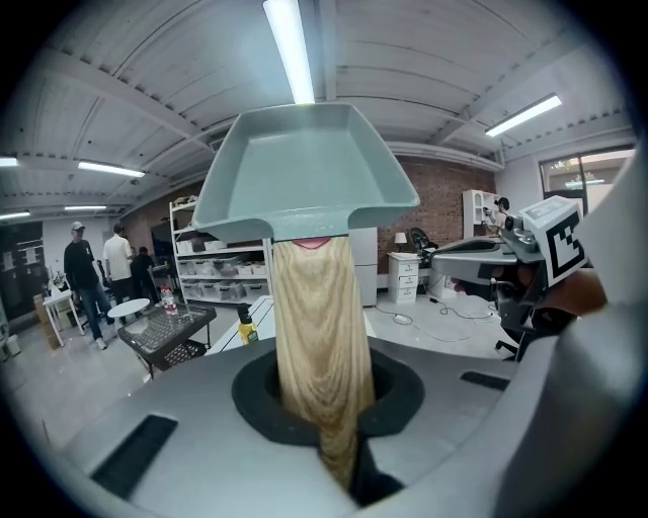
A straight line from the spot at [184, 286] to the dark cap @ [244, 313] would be 10 ft long.
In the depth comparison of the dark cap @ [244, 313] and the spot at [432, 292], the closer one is the dark cap @ [244, 313].
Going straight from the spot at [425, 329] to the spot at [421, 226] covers 6 ft.
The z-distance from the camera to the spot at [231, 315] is 7 ft.
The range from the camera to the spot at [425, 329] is 5 ft.
